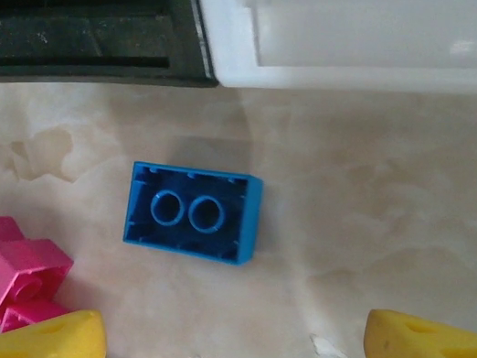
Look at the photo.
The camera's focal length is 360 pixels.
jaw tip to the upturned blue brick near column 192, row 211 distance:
5 centimetres.
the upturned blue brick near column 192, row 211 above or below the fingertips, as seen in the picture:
Above.
